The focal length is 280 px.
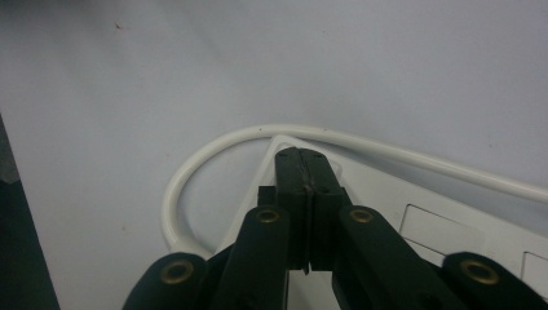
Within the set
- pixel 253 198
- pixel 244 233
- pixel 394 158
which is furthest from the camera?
pixel 394 158

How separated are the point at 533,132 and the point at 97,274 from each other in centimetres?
22.9

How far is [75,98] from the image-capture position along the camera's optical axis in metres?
0.164

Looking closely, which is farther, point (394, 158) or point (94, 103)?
point (94, 103)

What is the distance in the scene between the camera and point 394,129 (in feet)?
0.493

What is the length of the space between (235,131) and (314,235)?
0.279 ft

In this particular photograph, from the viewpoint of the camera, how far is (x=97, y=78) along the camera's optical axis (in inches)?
6.65

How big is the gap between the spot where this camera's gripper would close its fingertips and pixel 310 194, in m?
0.037

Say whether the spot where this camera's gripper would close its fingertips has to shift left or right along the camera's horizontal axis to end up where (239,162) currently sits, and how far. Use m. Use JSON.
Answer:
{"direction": "left", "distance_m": 0.026}

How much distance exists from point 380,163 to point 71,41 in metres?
0.204

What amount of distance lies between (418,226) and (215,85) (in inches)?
4.96

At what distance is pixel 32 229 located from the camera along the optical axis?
0.138 m

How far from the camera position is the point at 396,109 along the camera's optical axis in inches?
6.08

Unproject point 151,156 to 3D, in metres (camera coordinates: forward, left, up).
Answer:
(0.150, 0.065, -0.001)

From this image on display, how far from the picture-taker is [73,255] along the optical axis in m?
0.133

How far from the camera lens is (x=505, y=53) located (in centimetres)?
16.4

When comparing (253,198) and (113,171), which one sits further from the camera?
(113,171)

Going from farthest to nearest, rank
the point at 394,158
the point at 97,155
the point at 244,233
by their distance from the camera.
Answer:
the point at 97,155
the point at 394,158
the point at 244,233

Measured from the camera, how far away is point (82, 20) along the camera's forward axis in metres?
0.186

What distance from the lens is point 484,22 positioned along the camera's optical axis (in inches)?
6.79

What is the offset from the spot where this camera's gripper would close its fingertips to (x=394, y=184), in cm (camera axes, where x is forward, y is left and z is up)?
(0.2, -4.1, -0.6)

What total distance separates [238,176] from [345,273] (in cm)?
8.5

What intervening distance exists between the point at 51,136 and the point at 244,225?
0.494 ft

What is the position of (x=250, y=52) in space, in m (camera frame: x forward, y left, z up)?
(0.172, 0.014, 0.063)

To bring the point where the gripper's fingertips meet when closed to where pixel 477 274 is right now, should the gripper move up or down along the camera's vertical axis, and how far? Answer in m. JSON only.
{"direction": "down", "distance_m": 0.017}

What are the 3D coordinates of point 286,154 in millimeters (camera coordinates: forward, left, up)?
(96, -4, 0)

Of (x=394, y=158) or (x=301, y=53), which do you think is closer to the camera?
(x=394, y=158)
